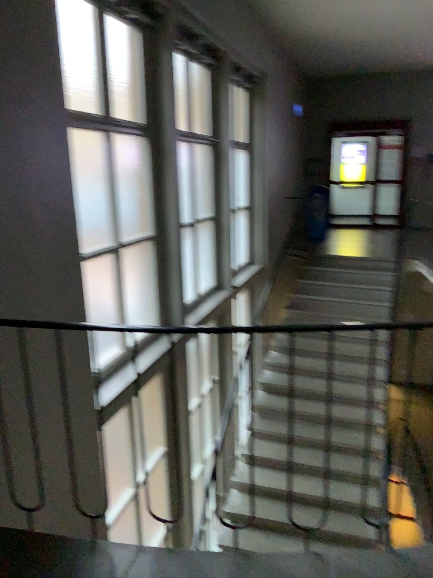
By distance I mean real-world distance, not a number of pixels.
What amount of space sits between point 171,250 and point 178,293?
40 cm

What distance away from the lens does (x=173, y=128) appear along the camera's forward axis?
13.2ft

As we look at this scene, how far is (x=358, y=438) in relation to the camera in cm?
180

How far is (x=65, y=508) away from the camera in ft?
8.77

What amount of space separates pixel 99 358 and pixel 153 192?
1568mm

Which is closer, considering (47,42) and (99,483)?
(47,42)

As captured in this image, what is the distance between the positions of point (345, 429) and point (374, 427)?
11cm

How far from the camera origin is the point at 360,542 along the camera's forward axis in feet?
6.10

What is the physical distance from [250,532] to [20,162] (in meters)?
1.87

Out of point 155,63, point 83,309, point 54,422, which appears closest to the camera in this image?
point 54,422

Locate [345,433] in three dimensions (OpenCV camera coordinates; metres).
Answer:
(0.49, 0.57, 1.80)

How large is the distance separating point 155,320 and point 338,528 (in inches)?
111

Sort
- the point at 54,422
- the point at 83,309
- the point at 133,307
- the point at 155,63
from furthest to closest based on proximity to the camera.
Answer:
the point at 133,307
the point at 155,63
the point at 83,309
the point at 54,422

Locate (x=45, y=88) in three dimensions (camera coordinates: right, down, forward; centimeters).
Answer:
(-83, -94, 233)

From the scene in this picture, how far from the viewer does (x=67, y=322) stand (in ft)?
6.61

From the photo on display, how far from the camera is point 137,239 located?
13.9ft

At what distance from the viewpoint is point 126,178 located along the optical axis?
12.9 ft

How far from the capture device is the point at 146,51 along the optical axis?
3846 mm

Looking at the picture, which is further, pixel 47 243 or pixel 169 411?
pixel 169 411

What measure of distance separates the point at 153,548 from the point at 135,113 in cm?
309

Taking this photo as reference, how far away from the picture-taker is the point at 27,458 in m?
2.28

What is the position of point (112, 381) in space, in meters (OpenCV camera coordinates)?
(-0.73, 0.70, 3.42)

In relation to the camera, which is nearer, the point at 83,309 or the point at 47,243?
the point at 47,243
